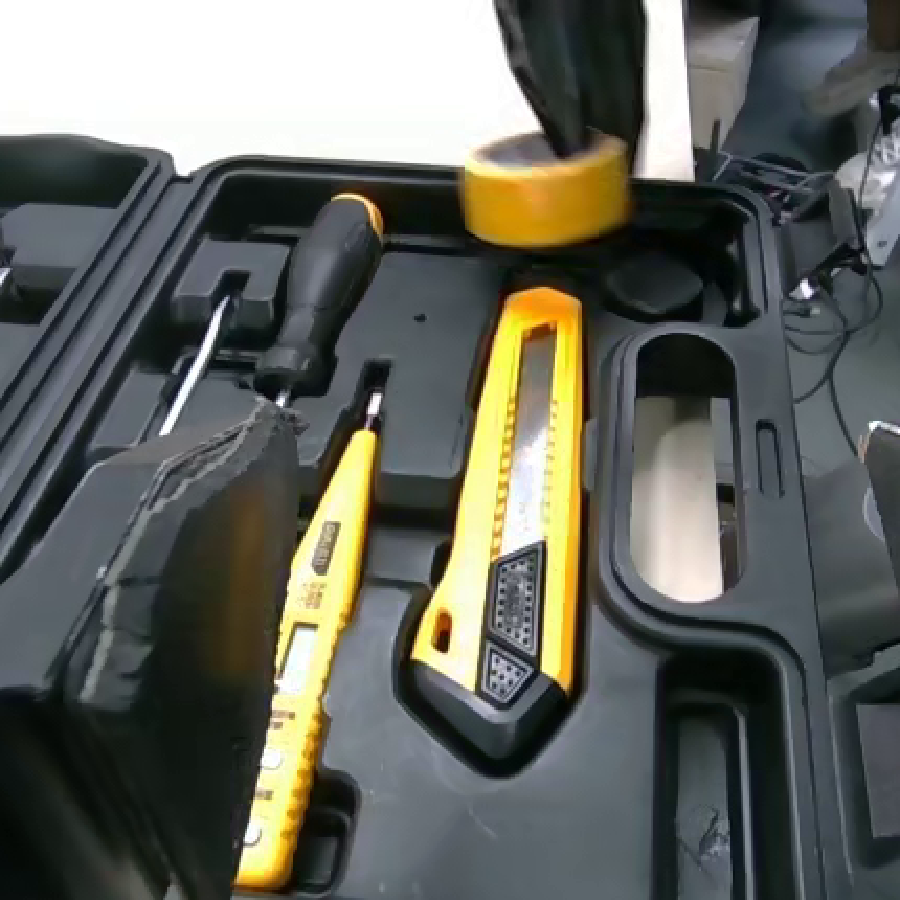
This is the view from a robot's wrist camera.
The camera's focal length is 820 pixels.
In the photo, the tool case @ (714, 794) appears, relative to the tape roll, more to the right.
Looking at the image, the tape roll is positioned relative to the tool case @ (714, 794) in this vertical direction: up.
